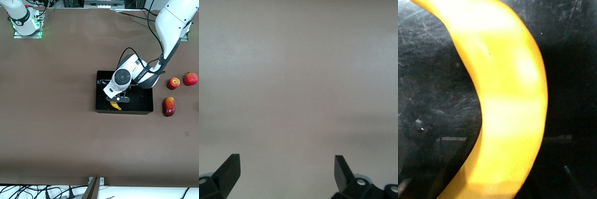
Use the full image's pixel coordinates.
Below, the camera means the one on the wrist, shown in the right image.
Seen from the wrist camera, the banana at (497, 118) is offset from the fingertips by 1.8 cm to the right.
